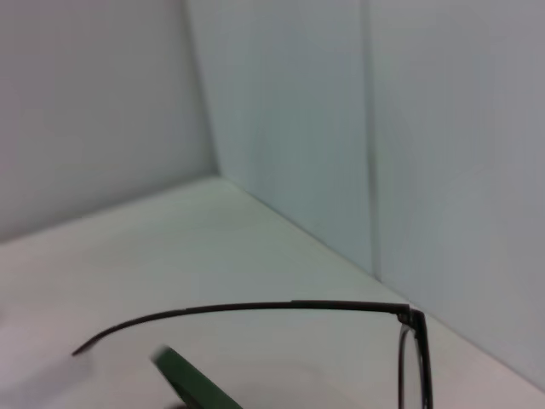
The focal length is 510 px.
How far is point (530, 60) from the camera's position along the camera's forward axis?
350 mm

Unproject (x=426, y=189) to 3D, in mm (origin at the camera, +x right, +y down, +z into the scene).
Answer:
(139, -15, 486)

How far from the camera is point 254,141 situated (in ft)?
2.504

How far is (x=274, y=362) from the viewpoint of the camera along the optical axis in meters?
0.508

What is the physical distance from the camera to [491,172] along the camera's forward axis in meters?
0.411

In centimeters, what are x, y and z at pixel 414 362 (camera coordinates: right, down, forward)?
(13.0, 15.0, 49.8)

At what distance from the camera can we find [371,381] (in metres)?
0.480

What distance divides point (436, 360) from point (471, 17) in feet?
1.003

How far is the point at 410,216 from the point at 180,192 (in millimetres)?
450

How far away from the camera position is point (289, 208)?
0.746 metres

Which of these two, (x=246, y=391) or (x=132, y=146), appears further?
(x=132, y=146)

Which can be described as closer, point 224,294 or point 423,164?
point 423,164

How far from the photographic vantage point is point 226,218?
769 millimetres

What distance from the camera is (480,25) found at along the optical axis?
0.375m

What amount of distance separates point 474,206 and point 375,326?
0.175m

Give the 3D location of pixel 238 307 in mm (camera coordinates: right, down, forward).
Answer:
(-45, 115, 587)

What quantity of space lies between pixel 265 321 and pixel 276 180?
248 mm

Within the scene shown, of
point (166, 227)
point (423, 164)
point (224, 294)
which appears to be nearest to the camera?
point (423, 164)

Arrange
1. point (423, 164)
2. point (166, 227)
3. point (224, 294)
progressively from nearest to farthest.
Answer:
point (423, 164) < point (224, 294) < point (166, 227)

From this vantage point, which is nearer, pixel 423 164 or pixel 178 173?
pixel 423 164

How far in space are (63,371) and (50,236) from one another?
11.61 inches

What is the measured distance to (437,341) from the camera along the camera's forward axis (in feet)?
1.688

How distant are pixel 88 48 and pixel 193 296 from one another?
38.5cm
